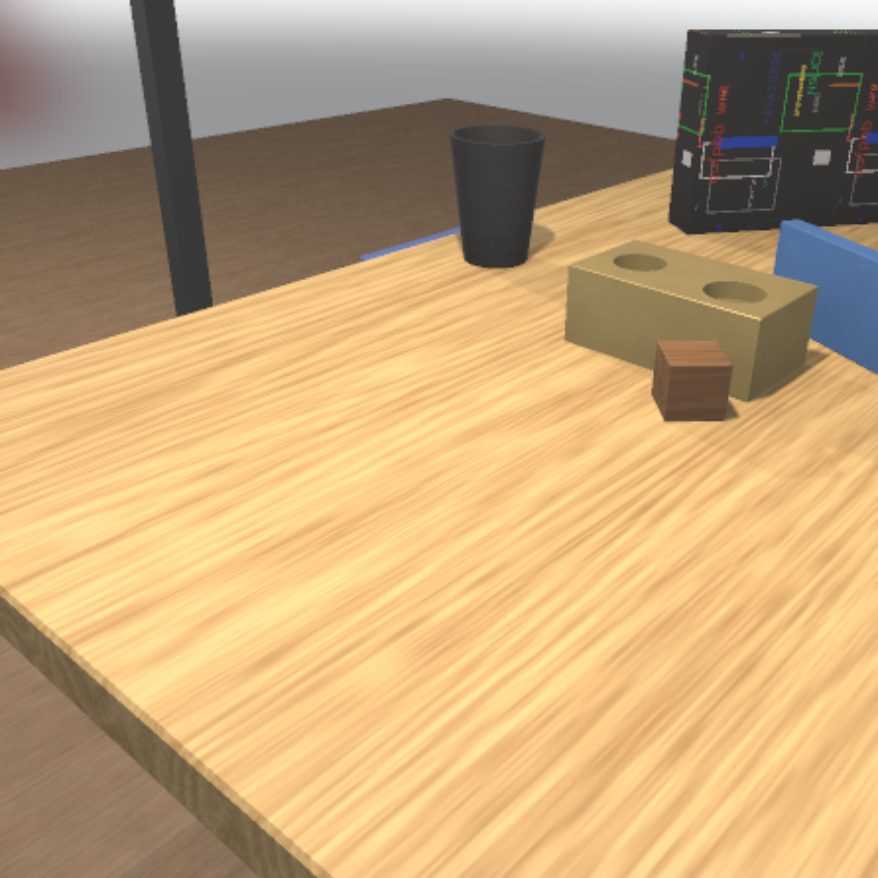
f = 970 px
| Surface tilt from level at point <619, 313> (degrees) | 90 |
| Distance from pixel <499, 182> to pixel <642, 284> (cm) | 17.8 |
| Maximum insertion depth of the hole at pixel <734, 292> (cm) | 1.0 |
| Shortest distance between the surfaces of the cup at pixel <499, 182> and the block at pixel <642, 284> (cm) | 10.6 |
